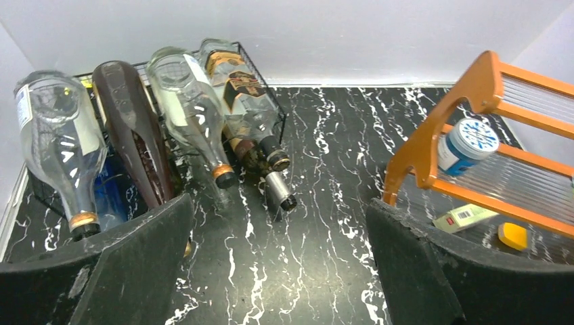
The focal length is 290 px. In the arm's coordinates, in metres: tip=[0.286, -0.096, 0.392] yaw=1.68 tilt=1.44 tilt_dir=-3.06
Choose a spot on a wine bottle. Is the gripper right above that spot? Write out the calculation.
Wine bottle: pixel (64, 150)
Going straight down, the gripper lands at: (240, 300)
Gap right in the image ~ -0.242 m
Gap up in the image ~ 0.147 m
Image right, in the arm's axes = (cos(yaw), sin(yaw)) = (cos(1.68), sin(1.68)) = (-0.109, 0.994)
Image up, in the arm's axes = (-sin(yaw), cos(yaw)) = (-0.994, -0.109)
Move = gap right * image right + gap up * image up = -0.242 * (-0.109, 0.994) + 0.147 * (-0.994, -0.109) = (-0.120, -0.257) m
Goal = tip + move = (0.286, -0.096) + (-0.120, -0.257) = (0.166, -0.353) m
Length of the move = sqrt((-0.120)**2 + (-0.257)**2) = 0.284 m
Lined up (within 0.02 m)? 0.284 >= 0.02, so no
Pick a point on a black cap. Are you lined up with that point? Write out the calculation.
Black cap: pixel (84, 228)
Going straight down, the gripper lands at: (240, 300)
Gap right in the image ~ -0.186 m
Gap up in the image ~ 0.049 m
Image right, in the arm's axes = (cos(yaw), sin(yaw)) = (cos(1.68), sin(1.68)) = (-0.109, 0.994)
Image up, in the arm's axes = (-sin(yaw), cos(yaw)) = (-0.994, -0.109)
Move = gap right * image right + gap up * image up = -0.186 * (-0.109, 0.994) + 0.049 * (-0.994, -0.109) = (-0.028, -0.190) m
Goal = tip + move = (0.286, -0.096) + (-0.028, -0.190) = (0.258, -0.286) m
Length of the move = sqrt((-0.028)**2 + (-0.190)**2) = 0.192 m
Lined up (within 0.02 m)? 0.192 >= 0.02, so no
